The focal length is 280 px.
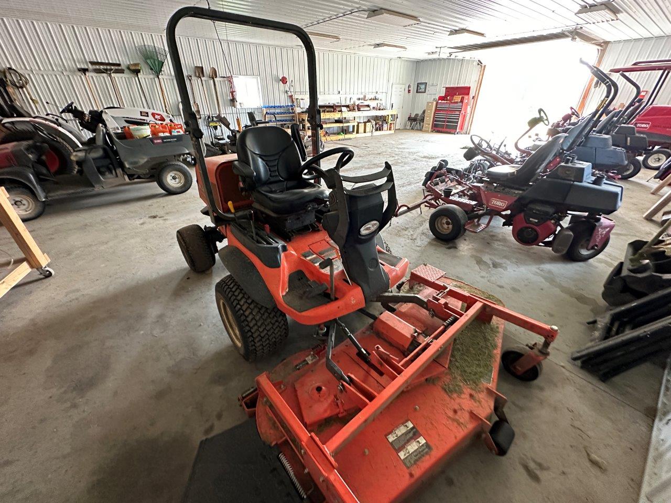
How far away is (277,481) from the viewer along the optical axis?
126 cm

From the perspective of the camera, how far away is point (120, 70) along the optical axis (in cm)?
774

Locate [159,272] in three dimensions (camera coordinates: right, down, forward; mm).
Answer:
(-2028, 244, 3186)

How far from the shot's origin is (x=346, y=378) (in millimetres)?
1407

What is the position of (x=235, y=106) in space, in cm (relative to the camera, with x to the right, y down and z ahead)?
(-354, -516, 982)

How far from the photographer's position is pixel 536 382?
6.33 ft

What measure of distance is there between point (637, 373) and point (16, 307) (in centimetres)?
528

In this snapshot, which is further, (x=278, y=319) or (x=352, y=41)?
(x=352, y=41)

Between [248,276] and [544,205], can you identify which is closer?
[248,276]

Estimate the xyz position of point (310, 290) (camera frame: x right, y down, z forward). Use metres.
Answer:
(-0.16, 0.25, 1.79)

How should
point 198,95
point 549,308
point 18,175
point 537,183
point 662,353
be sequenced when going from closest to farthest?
1. point 662,353
2. point 549,308
3. point 537,183
4. point 18,175
5. point 198,95

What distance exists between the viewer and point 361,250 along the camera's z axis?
1.73 meters

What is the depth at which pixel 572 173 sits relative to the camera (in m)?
3.03

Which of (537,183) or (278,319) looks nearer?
(278,319)

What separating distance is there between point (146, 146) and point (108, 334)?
4.16 m

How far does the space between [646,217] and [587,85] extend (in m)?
7.94

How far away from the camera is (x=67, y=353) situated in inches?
86.2

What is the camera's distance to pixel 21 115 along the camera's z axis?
203 inches

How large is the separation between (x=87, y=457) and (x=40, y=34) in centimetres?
1004

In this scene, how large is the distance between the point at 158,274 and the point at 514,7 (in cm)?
803

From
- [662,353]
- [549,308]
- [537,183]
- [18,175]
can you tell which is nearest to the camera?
[662,353]

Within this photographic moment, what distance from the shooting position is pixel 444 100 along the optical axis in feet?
45.5

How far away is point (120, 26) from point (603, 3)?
10.7 m
